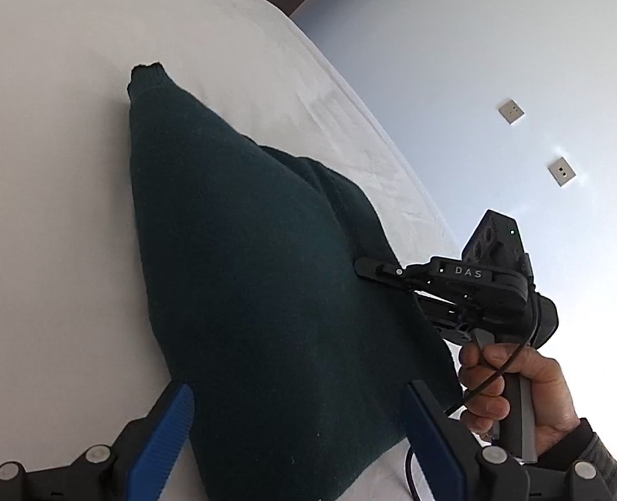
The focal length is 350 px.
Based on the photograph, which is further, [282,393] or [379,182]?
[379,182]

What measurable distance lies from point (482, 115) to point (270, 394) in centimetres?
152.2

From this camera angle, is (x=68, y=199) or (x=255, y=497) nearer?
(x=255, y=497)

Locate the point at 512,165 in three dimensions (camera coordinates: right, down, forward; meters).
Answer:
(0.822, -0.364, 1.206)

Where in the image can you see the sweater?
[274, 308]

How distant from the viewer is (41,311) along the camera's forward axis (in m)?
0.12

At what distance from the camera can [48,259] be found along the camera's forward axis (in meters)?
0.14

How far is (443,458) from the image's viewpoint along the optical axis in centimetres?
7.1

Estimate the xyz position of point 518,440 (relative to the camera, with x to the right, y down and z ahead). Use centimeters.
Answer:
(14.5, 12.3, 17.8)

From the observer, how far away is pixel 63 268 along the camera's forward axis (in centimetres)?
14.2

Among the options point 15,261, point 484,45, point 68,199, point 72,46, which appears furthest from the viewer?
point 484,45

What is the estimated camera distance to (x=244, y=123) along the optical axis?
0.35 m

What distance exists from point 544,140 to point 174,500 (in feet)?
4.99

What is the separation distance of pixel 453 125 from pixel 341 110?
1.00 meters

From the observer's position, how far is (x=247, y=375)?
5.64 inches

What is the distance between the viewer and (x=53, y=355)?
0.12 metres

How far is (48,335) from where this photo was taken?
0.392 feet

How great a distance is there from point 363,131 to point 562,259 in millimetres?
1012
